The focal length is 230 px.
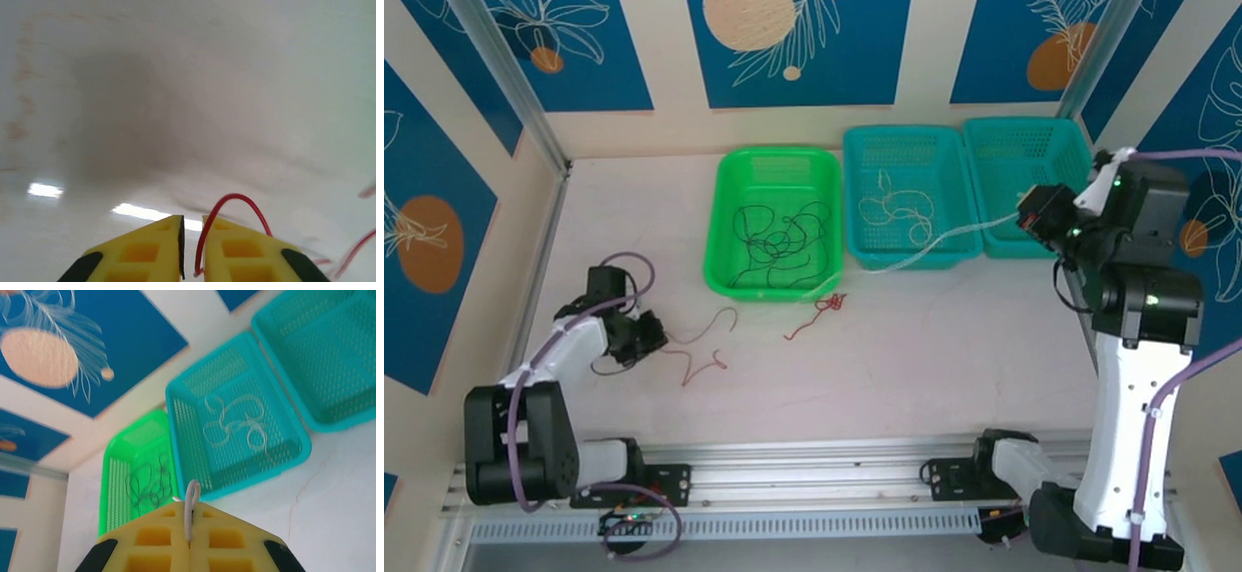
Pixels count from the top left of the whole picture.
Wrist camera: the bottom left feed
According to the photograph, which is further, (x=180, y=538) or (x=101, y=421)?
(x=101, y=421)

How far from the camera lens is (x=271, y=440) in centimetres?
50.1

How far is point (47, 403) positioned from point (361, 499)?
79.8 centimetres

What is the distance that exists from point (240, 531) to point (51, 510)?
106.8cm

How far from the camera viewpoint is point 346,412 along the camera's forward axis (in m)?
0.433

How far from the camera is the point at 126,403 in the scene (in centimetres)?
74.8

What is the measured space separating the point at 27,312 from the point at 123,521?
547 millimetres

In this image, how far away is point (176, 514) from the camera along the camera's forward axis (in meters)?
0.080

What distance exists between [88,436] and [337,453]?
2.538 feet

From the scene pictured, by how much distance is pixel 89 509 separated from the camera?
0.814 m

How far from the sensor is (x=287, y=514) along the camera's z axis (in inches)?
17.00

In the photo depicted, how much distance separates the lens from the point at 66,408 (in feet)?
2.363

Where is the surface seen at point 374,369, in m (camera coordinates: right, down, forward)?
(0.357, -0.117, 0.434)

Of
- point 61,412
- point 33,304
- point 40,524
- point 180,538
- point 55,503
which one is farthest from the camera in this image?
point 55,503

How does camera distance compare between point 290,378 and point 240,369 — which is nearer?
point 290,378

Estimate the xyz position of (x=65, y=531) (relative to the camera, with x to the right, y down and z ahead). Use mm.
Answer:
(-452, 373, 851)

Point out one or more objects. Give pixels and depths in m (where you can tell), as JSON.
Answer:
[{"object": "green basket", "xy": [117, 484], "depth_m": 0.677}, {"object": "pale cable", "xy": [191, 501]}]

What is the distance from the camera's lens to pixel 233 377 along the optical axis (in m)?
0.623
